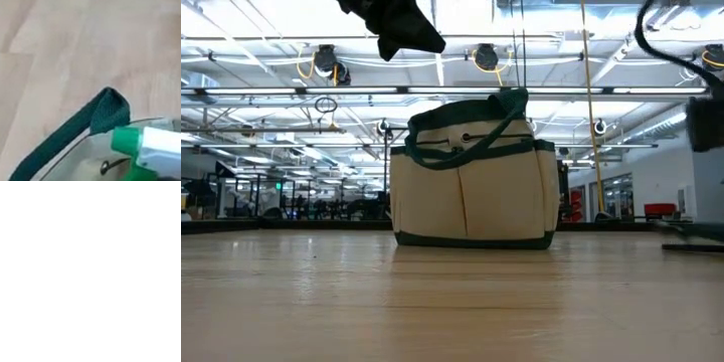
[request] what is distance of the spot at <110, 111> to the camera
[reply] around 9.8 inches
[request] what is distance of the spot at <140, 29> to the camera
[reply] around 20.2 inches
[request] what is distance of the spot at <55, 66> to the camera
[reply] around 19.1 inches
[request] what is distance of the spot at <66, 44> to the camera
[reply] around 20.0 inches
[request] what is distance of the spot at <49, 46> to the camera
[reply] around 20.0 inches
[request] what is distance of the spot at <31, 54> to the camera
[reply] around 19.8 inches
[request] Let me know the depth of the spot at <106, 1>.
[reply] around 21.8 inches
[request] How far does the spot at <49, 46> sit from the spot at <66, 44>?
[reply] around 0.8 inches
